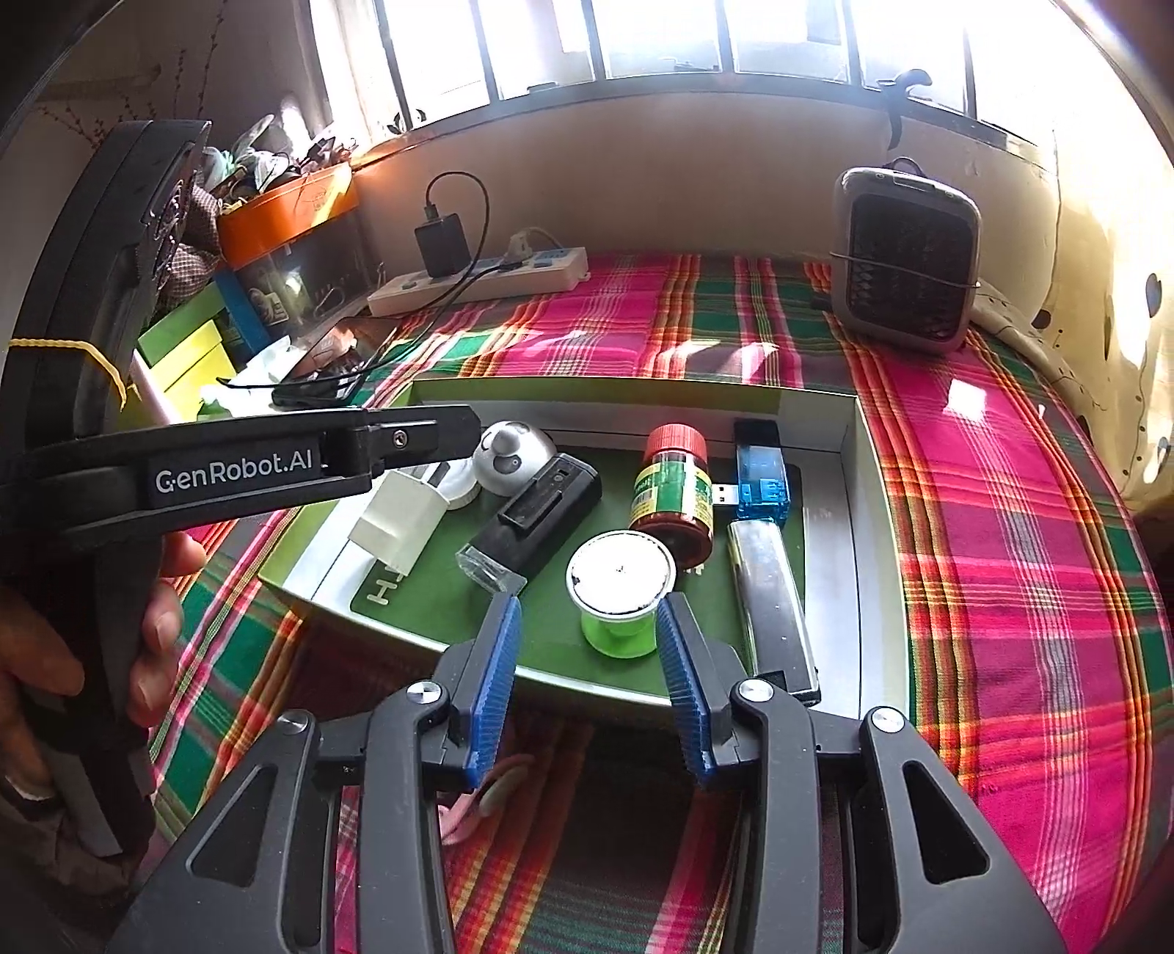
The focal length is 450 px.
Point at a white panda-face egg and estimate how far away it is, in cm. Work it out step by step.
Location: (512, 455)
Edge pixels: (482, 488), (532, 426)
Size in pixels = √((532 - 482)² + (488 - 426)²) = 80 px
Actual size ≈ 3.9 cm
Distance = focal length · actual size / size in pixels = 450 · 3.9 / 80 = 21.9 cm
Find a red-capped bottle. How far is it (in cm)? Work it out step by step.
Location: (671, 491)
Edge pixels: (633, 496), (713, 499)
Size in pixels = √((713 - 633)² + (499 - 496)²) = 80 px
Actual size ≈ 3.0 cm
Distance = focal length · actual size / size in pixels = 450 · 3.0 / 80 = 16.9 cm
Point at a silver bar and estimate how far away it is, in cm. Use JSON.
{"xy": [771, 610], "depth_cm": 14.3}
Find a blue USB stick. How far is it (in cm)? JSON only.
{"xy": [759, 477], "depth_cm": 18.0}
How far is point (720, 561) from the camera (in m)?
0.174
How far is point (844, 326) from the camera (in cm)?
29.7
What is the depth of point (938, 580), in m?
0.146
